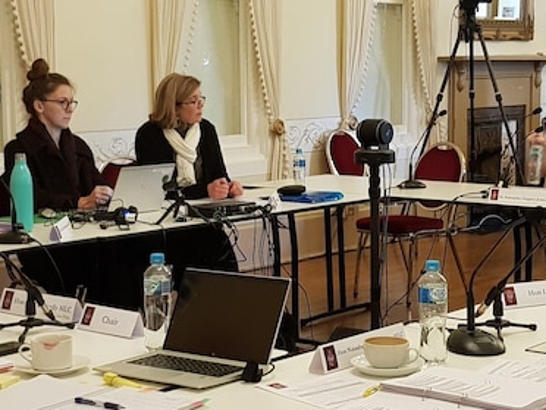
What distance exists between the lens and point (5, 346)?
2.81 meters

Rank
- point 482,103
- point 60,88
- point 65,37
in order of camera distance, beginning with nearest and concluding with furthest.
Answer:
point 60,88 < point 65,37 < point 482,103

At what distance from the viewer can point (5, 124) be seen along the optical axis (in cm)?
610

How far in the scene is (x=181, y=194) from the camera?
4.99m

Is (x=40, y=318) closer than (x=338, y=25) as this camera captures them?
Yes

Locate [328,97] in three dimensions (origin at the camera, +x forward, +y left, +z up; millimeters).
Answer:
(7827, -364, 707)

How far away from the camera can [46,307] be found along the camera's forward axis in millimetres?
3073

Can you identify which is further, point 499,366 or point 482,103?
point 482,103

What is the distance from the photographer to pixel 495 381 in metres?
2.35

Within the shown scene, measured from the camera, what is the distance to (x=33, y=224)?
4.53m

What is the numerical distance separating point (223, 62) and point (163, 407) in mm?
5285

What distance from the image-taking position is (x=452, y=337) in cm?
268

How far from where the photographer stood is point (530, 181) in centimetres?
671

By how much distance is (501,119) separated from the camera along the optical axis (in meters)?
9.21

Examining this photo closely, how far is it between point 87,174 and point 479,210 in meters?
2.52

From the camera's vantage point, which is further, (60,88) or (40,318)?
(60,88)

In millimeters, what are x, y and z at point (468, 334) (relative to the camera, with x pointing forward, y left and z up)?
(2671, -445, -294)

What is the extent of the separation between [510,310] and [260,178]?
14.3ft

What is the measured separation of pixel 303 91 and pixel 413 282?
166 cm

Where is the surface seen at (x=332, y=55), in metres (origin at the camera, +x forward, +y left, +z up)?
(7.85, -0.39, 0.99)

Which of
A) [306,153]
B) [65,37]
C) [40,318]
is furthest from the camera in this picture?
[306,153]

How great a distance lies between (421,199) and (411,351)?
3136 mm

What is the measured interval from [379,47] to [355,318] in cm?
307
